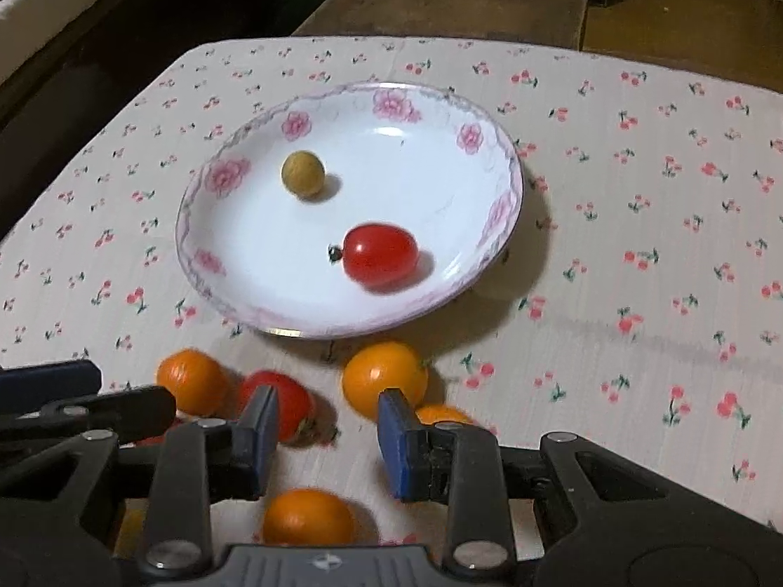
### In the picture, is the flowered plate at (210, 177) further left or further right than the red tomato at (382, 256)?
Left.

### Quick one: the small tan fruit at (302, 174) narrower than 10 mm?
Nope.

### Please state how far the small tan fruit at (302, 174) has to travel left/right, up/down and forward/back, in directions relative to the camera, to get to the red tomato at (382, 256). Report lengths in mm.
39 mm right, 49 mm down, 54 mm back.

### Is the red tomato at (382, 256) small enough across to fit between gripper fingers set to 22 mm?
Nope.

